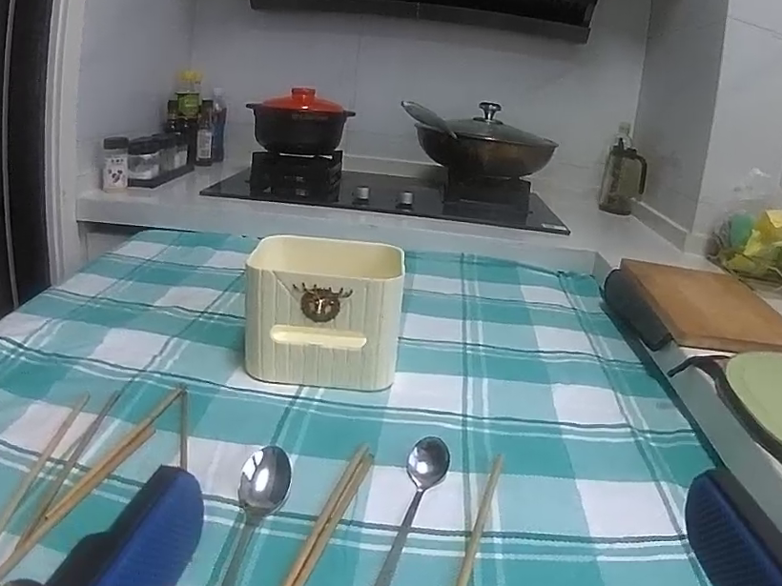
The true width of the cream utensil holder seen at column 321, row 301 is 154 millimetres.
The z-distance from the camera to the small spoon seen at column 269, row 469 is 424 millimetres.
